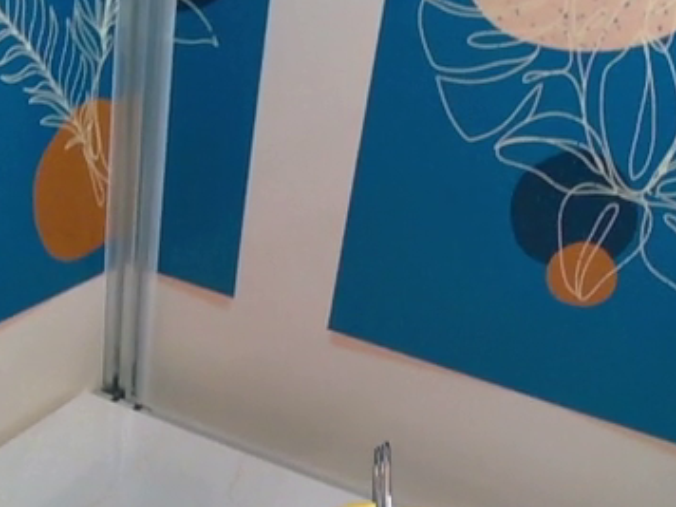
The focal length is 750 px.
shallower of pixel (638,278) and the aluminium post at (131,103): Pixel (638,278)
pixel (534,101)/pixel (342,428) farther from lens: Pixel (342,428)
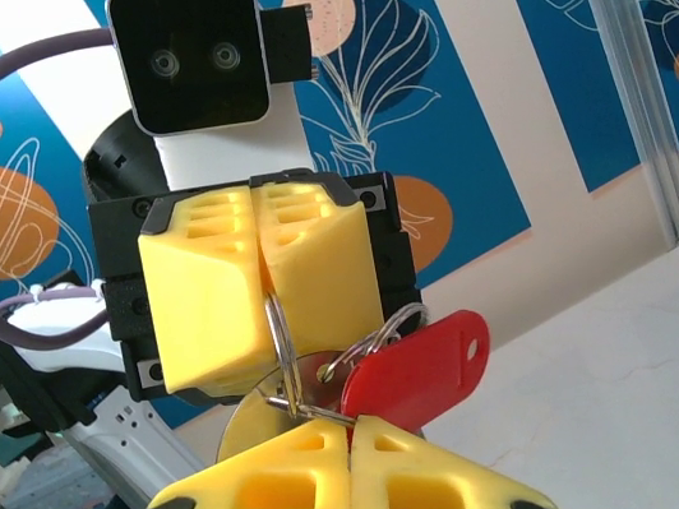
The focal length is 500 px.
shallower of the key at (417,368) and pixel (189,81): The key at (417,368)
pixel (337,234)/pixel (147,337) farther from lens: Pixel (147,337)
